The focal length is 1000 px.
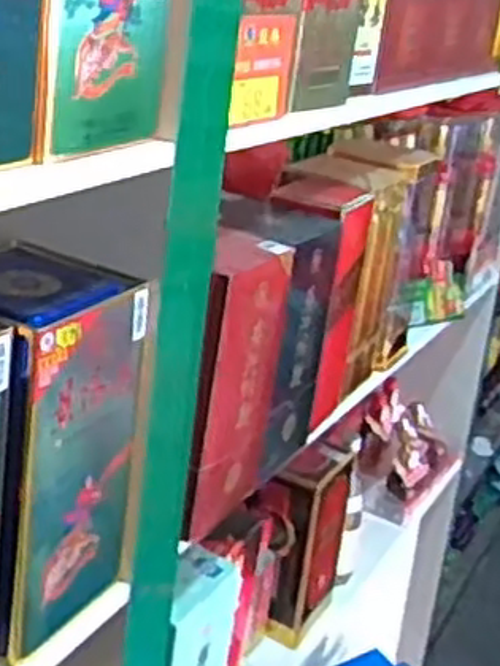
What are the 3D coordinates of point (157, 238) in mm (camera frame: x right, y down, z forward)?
(-73, -75, 785)

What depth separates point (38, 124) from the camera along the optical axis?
24.71 inches

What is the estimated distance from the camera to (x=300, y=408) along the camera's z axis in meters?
1.128

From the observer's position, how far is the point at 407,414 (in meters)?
1.892

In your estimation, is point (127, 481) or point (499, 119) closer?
point (127, 481)

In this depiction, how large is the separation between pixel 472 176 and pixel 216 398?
37.97 inches

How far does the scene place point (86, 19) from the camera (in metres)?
0.633

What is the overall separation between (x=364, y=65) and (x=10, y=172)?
57.0 cm

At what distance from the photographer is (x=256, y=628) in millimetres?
1427

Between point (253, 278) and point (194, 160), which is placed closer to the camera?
point (194, 160)

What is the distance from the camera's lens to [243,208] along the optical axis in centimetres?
107.0

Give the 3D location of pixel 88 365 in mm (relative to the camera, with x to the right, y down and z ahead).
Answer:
(-121, 23, 745)

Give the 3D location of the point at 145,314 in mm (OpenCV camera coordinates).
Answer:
(-85, -16, 804)

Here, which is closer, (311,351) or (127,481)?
(127,481)

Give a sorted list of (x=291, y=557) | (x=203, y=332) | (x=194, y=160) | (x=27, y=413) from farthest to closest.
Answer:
(x=291, y=557)
(x=203, y=332)
(x=194, y=160)
(x=27, y=413)

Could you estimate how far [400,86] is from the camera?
48.45 inches

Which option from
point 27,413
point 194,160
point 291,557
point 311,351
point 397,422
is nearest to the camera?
point 27,413

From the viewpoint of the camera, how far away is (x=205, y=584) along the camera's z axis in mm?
1076

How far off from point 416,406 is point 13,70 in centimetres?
141.8

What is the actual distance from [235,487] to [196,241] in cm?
30.8

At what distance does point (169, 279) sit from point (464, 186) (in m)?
1.041

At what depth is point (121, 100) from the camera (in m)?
0.696

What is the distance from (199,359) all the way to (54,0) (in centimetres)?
37.2
